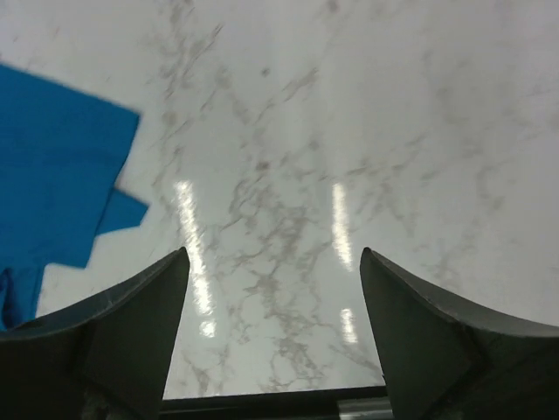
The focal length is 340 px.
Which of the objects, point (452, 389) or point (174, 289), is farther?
point (174, 289)

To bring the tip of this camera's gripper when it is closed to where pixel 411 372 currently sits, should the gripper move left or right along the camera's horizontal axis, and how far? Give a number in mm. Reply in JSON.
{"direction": "right", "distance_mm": 39}

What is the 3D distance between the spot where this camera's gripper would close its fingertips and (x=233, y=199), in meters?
0.18

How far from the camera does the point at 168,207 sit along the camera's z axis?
1.066 ft

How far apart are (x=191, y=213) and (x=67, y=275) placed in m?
0.15

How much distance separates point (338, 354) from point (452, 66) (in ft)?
0.94

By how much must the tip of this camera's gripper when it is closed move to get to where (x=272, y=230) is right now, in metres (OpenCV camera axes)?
(-0.003, -0.002, 0.173)

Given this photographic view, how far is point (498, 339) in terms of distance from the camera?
0.187 ft

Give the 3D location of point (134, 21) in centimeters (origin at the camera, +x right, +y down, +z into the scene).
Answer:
(-12.9, -16.9, 30.3)

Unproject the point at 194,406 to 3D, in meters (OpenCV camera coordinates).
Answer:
(-0.087, 0.204, 0.354)

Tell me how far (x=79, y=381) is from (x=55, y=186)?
0.31m

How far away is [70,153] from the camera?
1.038 ft

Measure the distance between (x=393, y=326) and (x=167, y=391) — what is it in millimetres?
326

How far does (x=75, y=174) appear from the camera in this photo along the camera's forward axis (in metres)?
0.32

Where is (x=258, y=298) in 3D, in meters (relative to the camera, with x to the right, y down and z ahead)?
(-0.019, 0.085, 0.332)

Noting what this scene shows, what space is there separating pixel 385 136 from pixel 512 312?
0.677 feet

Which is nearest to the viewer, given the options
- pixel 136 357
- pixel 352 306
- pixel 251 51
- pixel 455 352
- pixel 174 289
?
pixel 455 352

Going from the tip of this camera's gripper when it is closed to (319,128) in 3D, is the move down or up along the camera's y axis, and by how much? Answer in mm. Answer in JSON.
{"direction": "up", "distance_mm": 95}

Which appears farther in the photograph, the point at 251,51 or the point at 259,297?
the point at 259,297

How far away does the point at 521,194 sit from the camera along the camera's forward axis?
0.30m

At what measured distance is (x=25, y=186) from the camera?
323mm

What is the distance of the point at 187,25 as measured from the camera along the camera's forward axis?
301 mm

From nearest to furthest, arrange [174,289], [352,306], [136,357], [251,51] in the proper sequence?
[136,357] < [174,289] < [251,51] < [352,306]

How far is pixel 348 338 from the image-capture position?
0.33 metres

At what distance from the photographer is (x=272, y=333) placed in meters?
0.34

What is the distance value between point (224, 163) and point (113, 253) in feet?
0.47

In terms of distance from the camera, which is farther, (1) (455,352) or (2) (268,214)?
(2) (268,214)
